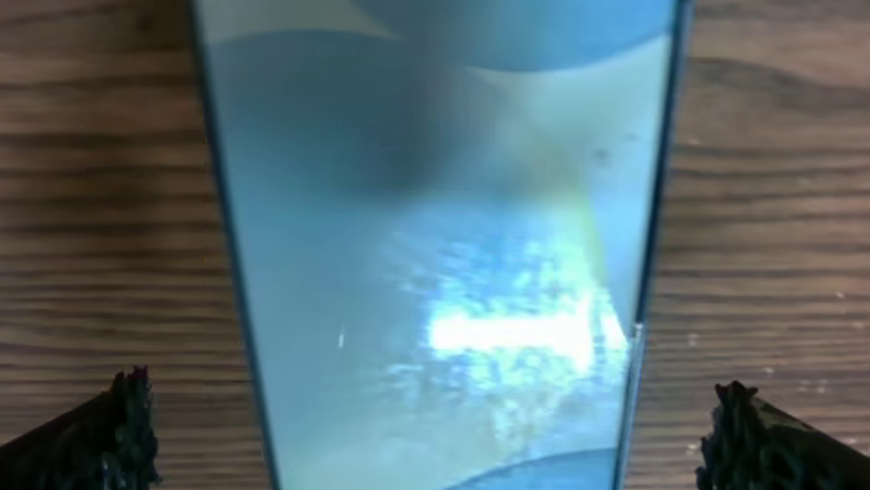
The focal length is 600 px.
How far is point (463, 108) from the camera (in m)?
0.095
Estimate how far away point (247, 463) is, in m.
0.136
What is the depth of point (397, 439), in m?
0.122
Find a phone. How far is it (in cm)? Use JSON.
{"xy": [439, 52], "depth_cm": 9.1}
